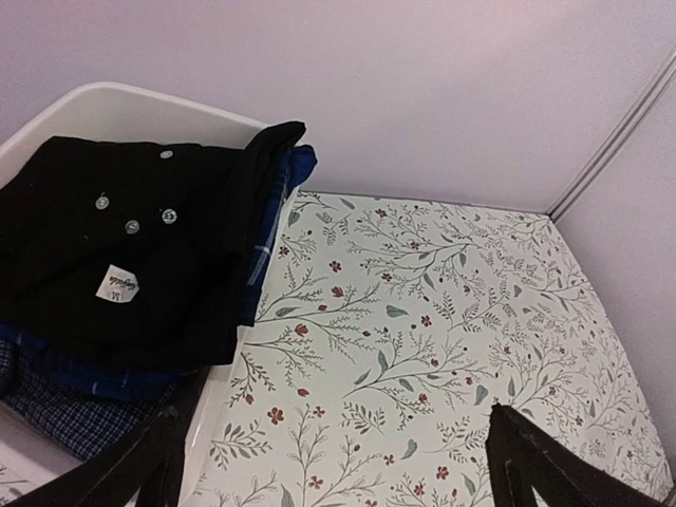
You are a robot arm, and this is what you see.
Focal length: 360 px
(1) Tell me: right or left, which way does the pale cuff button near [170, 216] have to move to be centred across the width of the photo?
Solution: Right
(2) Which way — left or right — should the gripper slide to avoid the cloth near [299, 161]?
Solution: Right
(3) Does the gripper overshoot the cloth near [299, 161] with its fingertips when it advances 42 cm in its pointing direction? (Y/N)
Solution: Y
